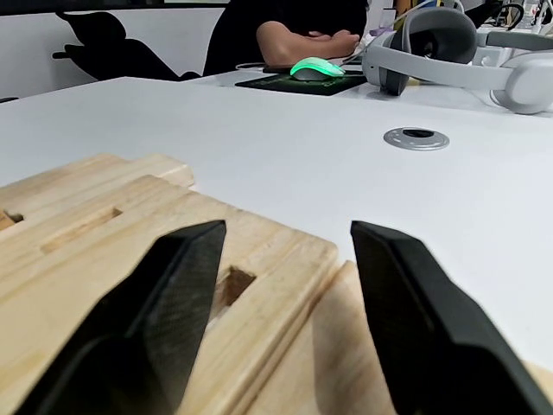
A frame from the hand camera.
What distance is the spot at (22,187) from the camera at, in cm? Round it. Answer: Approx. 17 cm
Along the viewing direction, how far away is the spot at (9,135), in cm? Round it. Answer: Approx. 33 cm
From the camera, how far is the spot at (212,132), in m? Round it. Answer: Approx. 0.31 m
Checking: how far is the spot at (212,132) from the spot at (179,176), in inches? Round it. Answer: Approx. 6 in
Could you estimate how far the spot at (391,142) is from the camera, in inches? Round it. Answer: Approx. 10 in
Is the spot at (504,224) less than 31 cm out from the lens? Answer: Yes
